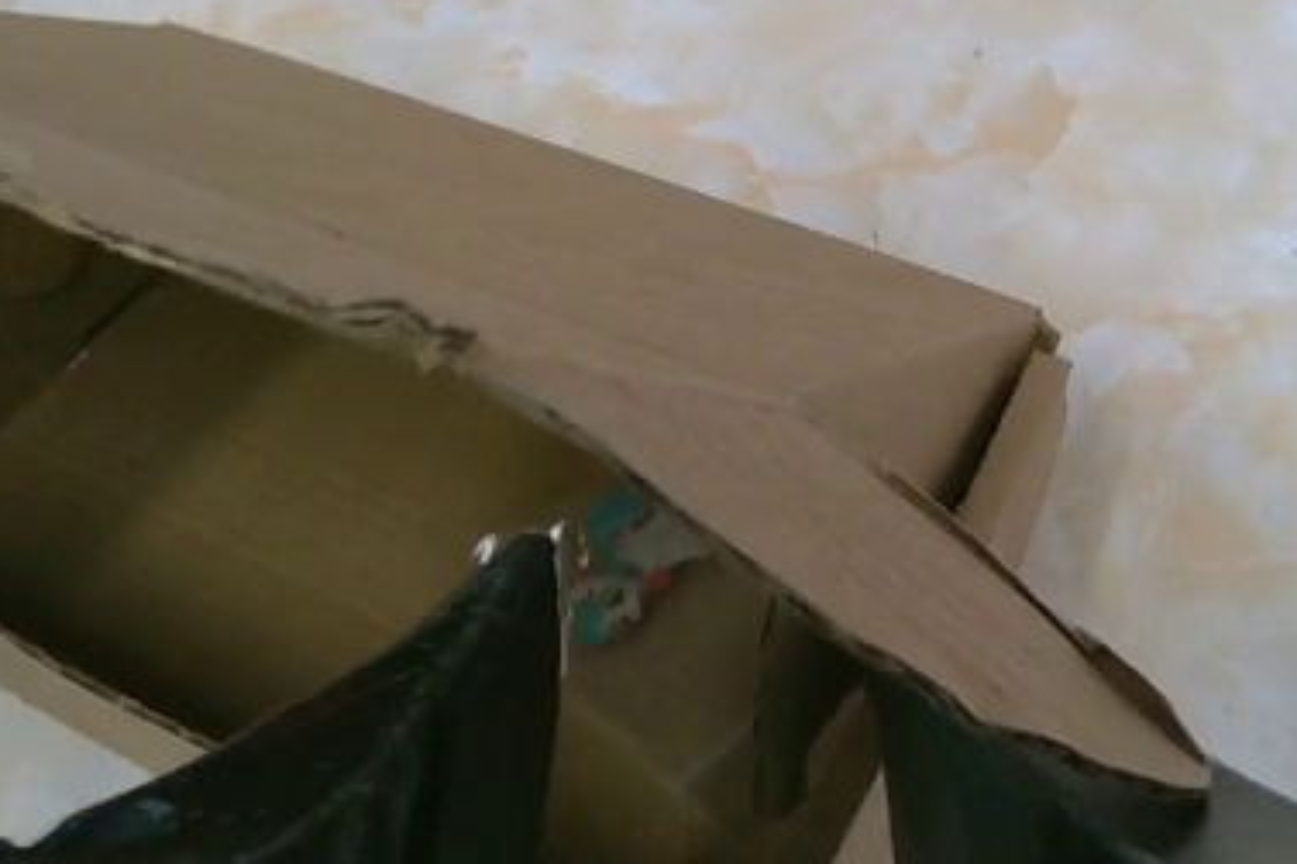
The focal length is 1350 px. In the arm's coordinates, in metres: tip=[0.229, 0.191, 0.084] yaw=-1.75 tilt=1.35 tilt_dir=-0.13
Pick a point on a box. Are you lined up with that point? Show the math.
Box: pixel (139, 359)
Where the gripper would land if lowered vertically: (818, 714)
Error right in the image ~ -0.123 m
Error up in the image ~ 0.066 m
Image right, in the arm's axes = (cos(yaw), sin(yaw)) = (cos(-1.75), sin(-1.75)) = (-0.178, -0.984)
Image up, in the arm's axes = (-sin(yaw), cos(yaw)) = (0.984, -0.178)
Move = error right * image right + error up * image up = -0.123 * (-0.178, -0.984) + 0.066 * (0.984, -0.178) = (0.087, 0.109) m
Target = tip + move = (0.229, 0.191) + (0.087, 0.109) = (0.316, 0.300) m
Distance to move = sqrt(0.087**2 + 0.109**2) = 0.139 m
Lined up (within 0.02 m)? 0.139 >= 0.02, so no
